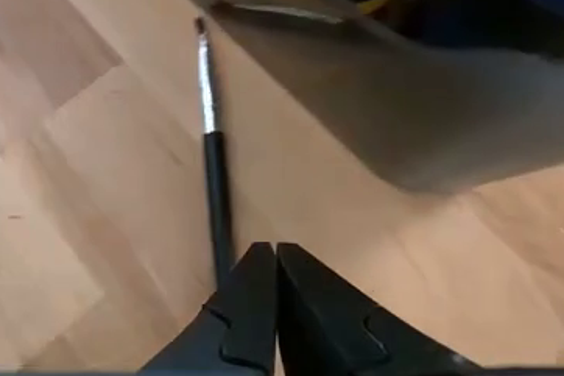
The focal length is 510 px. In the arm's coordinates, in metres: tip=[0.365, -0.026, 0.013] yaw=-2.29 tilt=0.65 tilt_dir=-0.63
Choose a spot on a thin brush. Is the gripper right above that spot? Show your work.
Thin brush: pixel (211, 159)
Going straight down, the gripper lands at: (279, 269)
Error right in the image ≈ -0.019 m
Error up in the image ≈ 0.029 m
Image right, in the arm's axes = (cos(yaw), sin(yaw)) = (cos(-2.29), sin(-2.29)) = (-0.659, -0.752)
Image up, in the arm's axes = (-sin(yaw), cos(yaw)) = (0.752, -0.659)
Move = error right * image right + error up * image up = -0.019 * (-0.659, -0.752) + 0.029 * (0.752, -0.659) = (0.034, -0.005) m
Goal = tip + move = (0.365, -0.026) + (0.034, -0.005) = (0.399, -0.031) m
Distance to move = sqrt(0.034^2 + (-0.005)^2) = 0.034 m
Lined up (within 0.02 m)? 0.034 >= 0.02, so no
